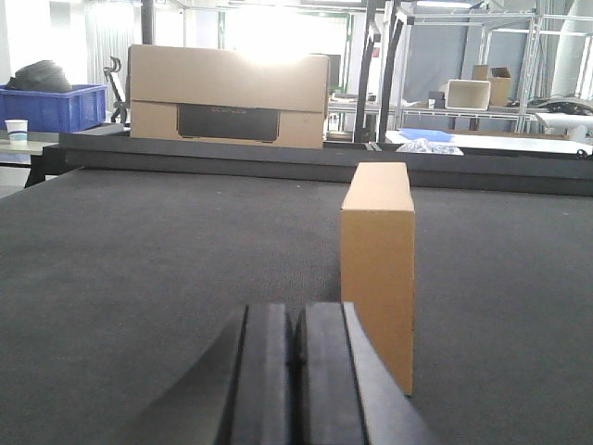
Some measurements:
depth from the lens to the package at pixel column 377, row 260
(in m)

around 0.336 metres

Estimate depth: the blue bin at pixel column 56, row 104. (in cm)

around 171.7 centimetres

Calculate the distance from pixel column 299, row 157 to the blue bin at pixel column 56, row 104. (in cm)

around 111.5 centimetres

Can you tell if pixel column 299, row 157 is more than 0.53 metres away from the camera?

yes

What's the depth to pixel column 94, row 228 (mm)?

around 717 millimetres

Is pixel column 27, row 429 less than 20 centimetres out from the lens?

no

